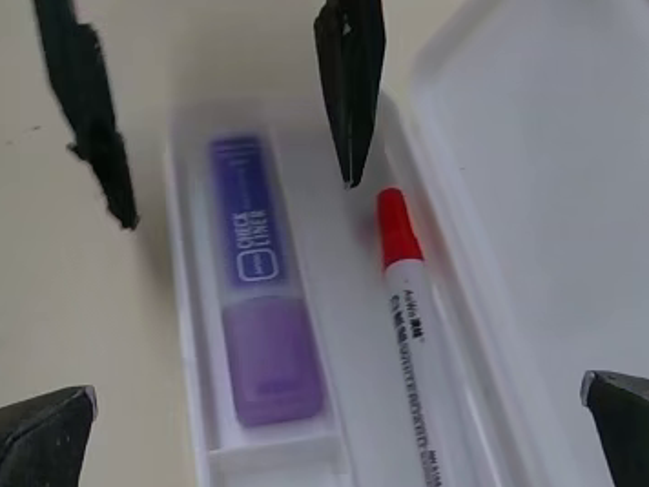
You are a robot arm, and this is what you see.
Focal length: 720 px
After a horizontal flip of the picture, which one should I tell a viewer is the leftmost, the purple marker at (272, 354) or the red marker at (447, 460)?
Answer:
The red marker.
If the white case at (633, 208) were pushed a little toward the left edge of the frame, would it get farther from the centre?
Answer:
No.
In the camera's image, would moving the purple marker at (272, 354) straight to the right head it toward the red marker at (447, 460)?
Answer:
Yes.
